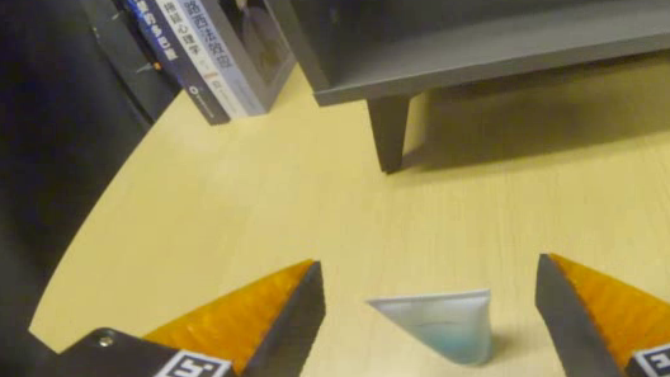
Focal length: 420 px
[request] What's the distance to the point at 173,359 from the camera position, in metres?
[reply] 0.084 m
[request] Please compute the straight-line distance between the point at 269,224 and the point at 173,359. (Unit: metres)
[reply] 0.324 m
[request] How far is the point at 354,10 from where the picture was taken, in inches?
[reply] 14.4 in
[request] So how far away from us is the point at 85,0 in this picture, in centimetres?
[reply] 67.6 cm
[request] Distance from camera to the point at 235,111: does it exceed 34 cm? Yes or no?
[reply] yes
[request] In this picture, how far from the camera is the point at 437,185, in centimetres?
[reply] 35.1 cm
